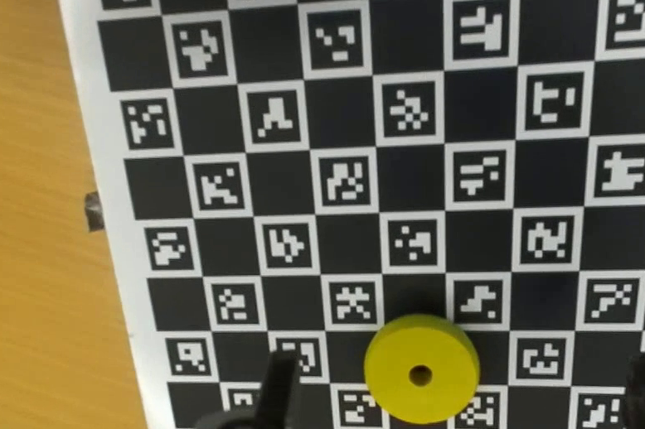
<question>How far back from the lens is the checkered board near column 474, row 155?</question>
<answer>It's roughly 0.175 m from the lens.</answer>
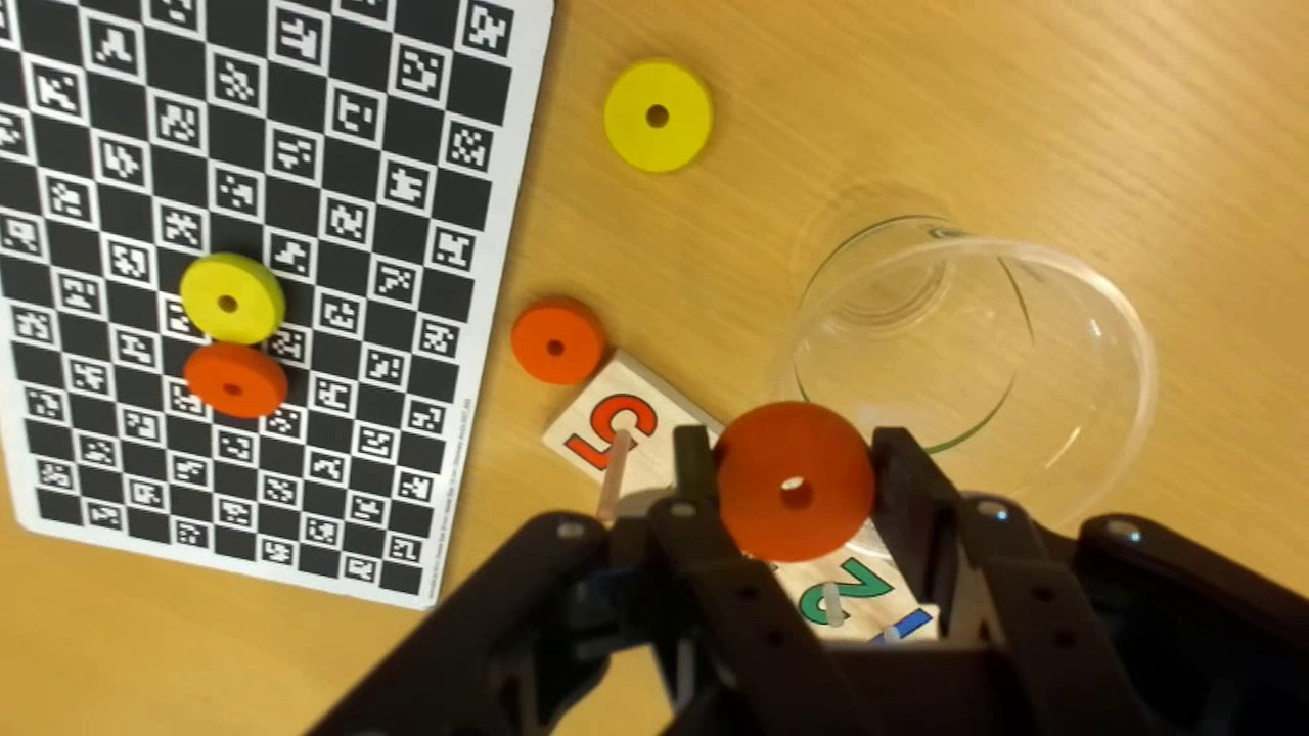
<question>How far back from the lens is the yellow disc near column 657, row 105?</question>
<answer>It's roughly 0.251 m from the lens.</answer>
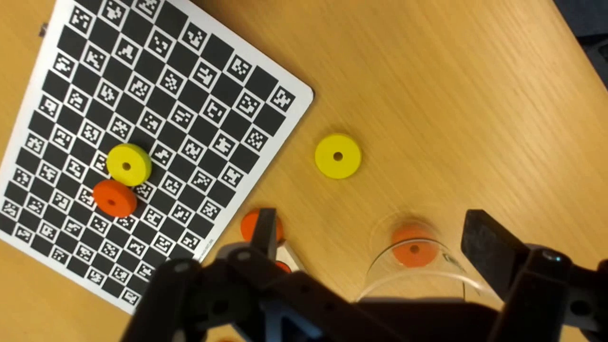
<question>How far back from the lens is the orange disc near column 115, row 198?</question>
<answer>It's roughly 0.298 m from the lens.</answer>
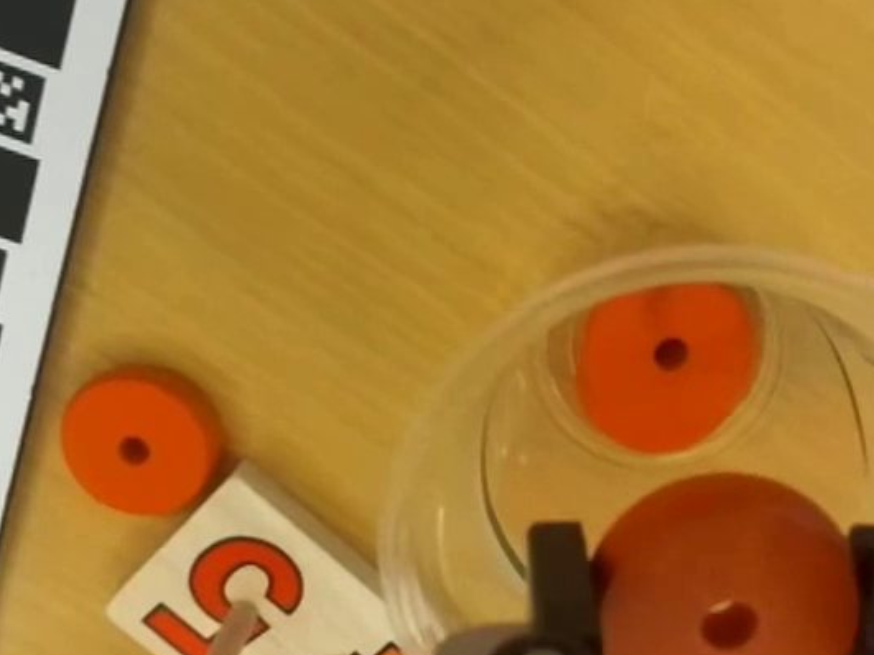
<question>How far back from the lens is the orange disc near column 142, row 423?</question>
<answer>It's roughly 0.282 m from the lens.</answer>
